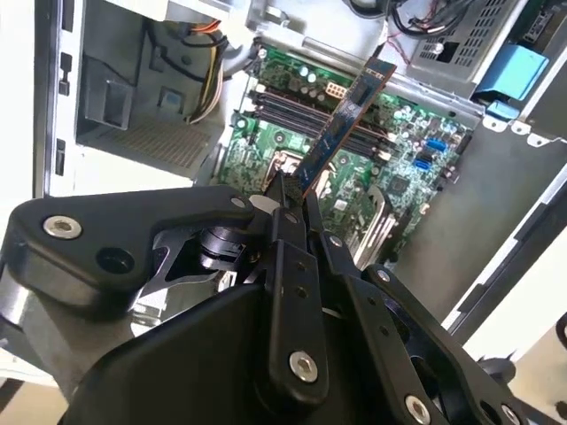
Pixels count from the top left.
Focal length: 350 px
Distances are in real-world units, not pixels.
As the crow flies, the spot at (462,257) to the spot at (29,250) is 35.6 centimeters.
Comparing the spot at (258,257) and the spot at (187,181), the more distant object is the spot at (187,181).
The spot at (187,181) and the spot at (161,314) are 13.6 centimeters apart.
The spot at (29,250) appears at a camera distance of 6.1 centimeters.
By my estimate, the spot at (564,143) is 24.4 centimeters from the camera.
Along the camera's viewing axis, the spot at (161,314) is 31.3 centimeters out.
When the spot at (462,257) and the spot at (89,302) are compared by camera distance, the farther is the spot at (462,257).
